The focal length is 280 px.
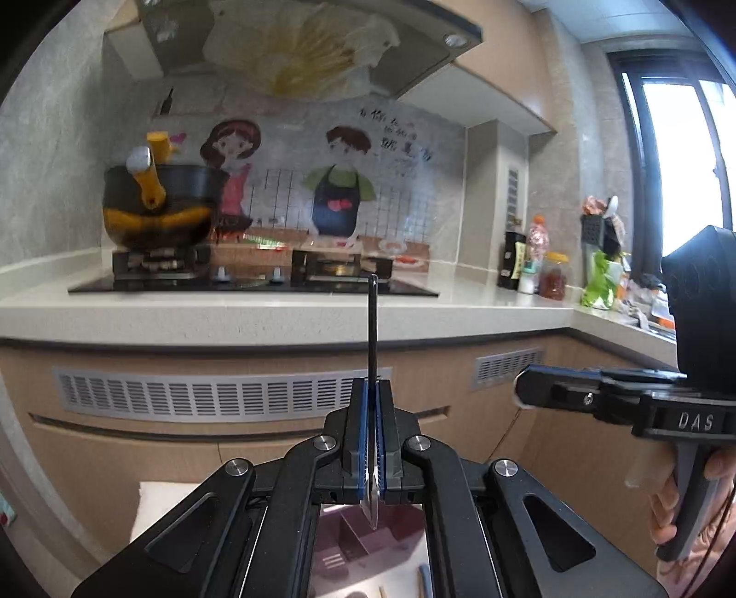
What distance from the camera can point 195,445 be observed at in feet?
1.168

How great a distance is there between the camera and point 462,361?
0.519 metres

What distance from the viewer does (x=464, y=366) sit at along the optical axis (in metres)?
0.526

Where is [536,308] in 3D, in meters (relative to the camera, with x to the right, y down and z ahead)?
(0.365, -0.006, 0.543)

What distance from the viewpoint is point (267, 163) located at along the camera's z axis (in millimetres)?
779

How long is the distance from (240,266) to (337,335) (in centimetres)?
60.8

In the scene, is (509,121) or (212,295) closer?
(212,295)

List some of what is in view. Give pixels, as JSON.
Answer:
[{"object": "black-handled metal spoon", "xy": [373, 350]}]

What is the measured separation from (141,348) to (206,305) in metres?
0.129

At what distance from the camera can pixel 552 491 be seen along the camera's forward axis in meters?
0.635

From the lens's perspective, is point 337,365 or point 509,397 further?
point 509,397

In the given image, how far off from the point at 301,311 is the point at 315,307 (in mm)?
18

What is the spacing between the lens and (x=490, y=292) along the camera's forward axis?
69.9 centimetres

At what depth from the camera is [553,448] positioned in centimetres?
66.8

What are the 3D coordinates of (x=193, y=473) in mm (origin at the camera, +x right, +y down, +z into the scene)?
(-302, 278, 358)

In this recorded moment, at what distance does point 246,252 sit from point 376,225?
45.6 centimetres

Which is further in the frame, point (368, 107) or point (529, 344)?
point (368, 107)

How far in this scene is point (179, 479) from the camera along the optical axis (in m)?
0.348
